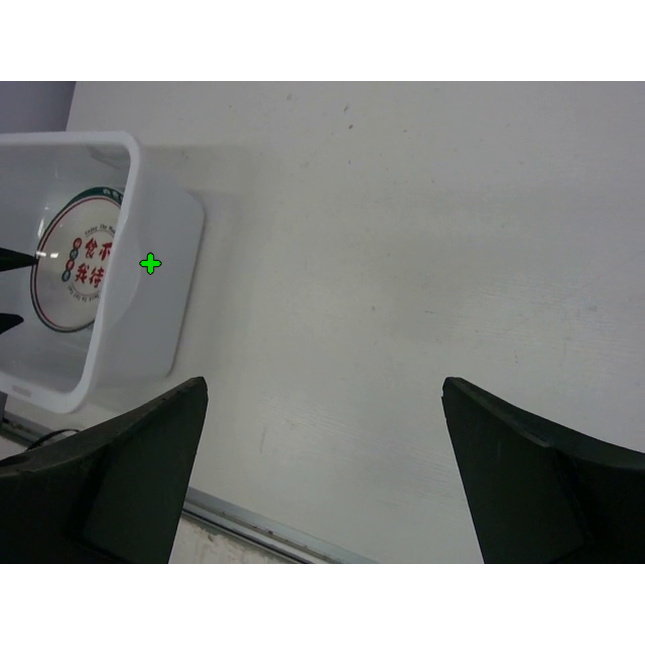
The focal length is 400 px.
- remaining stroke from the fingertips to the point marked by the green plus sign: 280 millimetres
